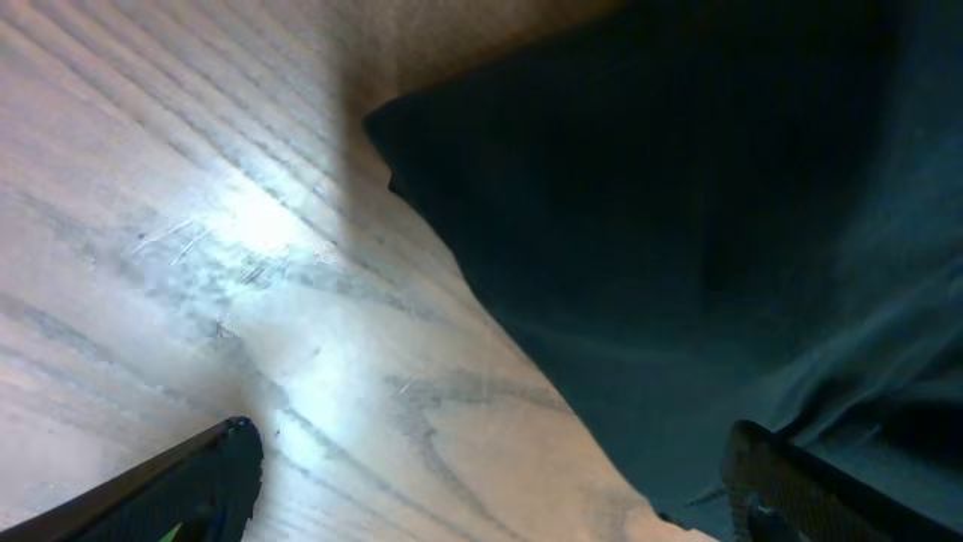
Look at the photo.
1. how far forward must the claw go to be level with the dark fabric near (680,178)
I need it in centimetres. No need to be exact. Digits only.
9
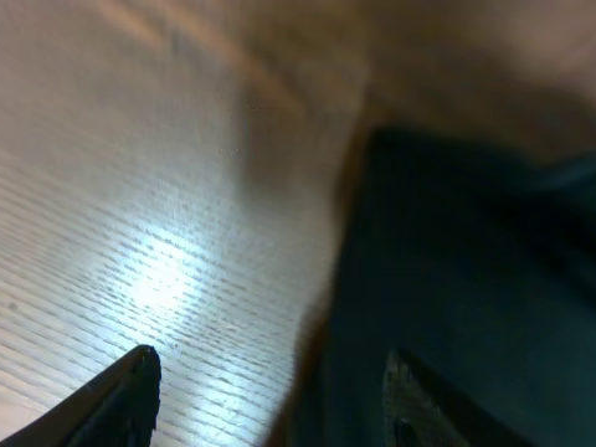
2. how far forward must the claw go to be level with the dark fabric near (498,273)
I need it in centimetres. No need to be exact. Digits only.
8
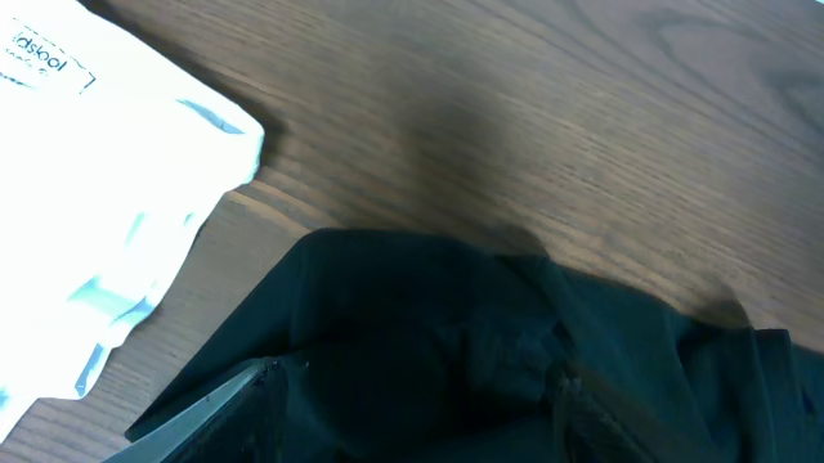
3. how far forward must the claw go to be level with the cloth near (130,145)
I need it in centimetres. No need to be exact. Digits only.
12
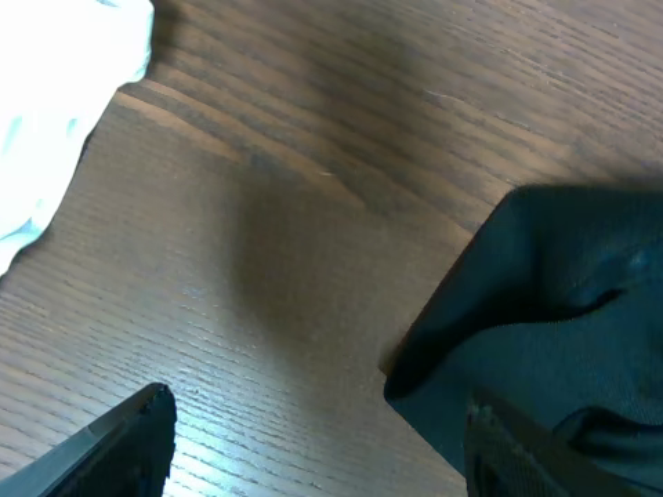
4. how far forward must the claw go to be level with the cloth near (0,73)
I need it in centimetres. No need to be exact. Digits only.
12
